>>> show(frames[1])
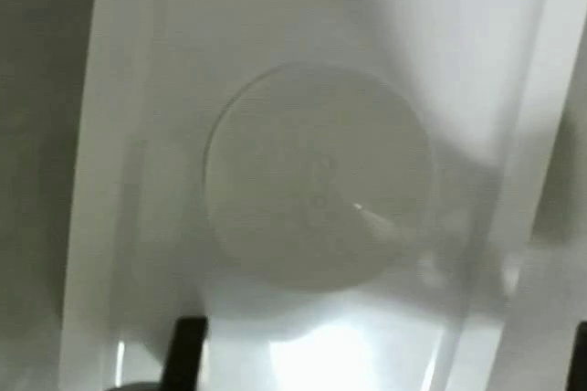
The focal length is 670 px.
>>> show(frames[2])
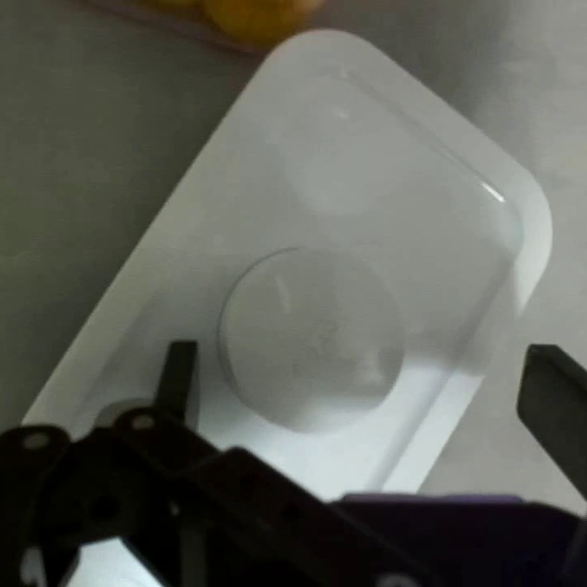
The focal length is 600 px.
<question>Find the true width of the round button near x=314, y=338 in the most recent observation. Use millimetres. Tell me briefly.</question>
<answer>56 millimetres wide.</answer>
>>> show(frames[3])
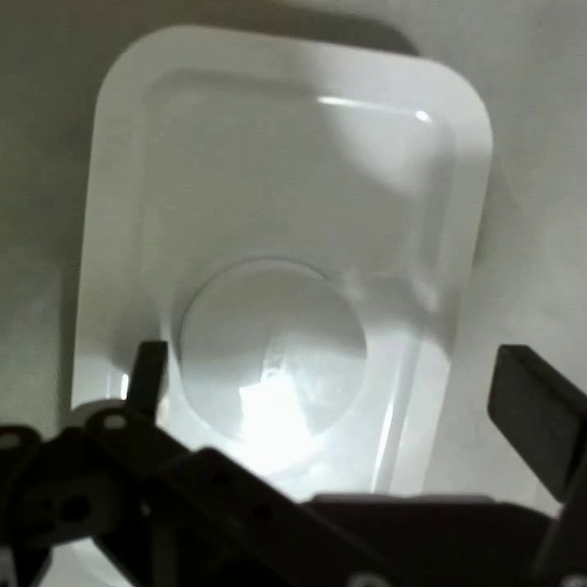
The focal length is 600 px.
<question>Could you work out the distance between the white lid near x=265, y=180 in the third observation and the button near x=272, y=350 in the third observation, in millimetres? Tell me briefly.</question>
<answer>Just about 52 millimetres.</answer>
